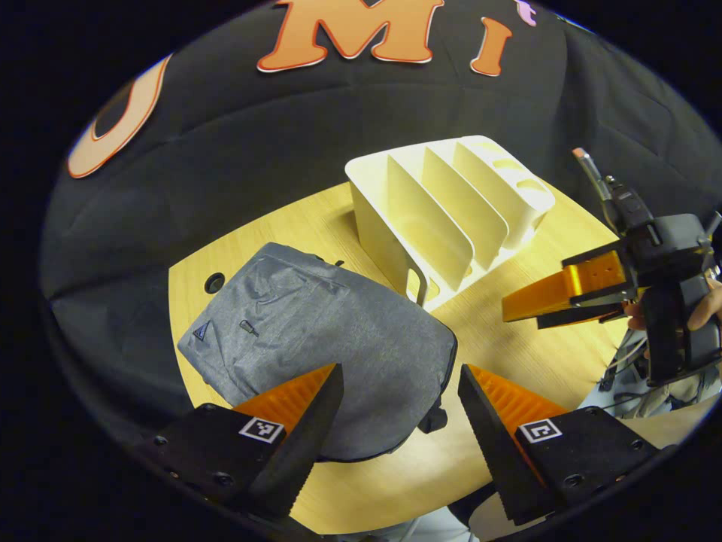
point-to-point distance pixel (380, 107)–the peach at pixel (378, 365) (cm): not found
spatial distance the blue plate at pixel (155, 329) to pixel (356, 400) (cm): not found
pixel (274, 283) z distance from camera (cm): 40.6
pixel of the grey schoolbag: (316, 339)
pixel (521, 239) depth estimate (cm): 42.3
